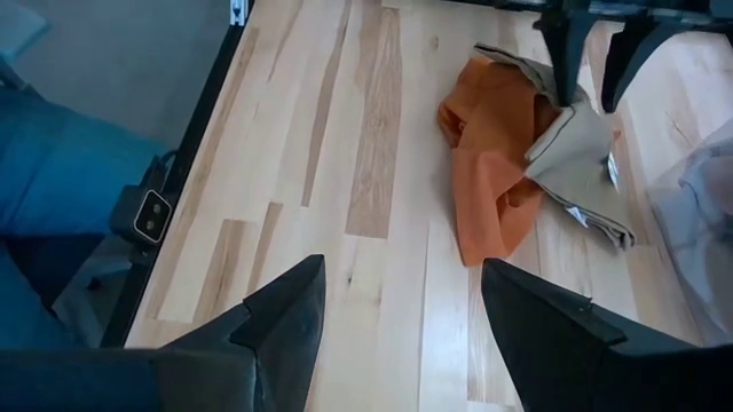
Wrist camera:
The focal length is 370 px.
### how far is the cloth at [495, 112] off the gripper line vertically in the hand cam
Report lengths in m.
up: 0.011

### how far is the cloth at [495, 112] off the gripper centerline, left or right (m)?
right: 0.123

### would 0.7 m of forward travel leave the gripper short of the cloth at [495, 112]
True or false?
False.

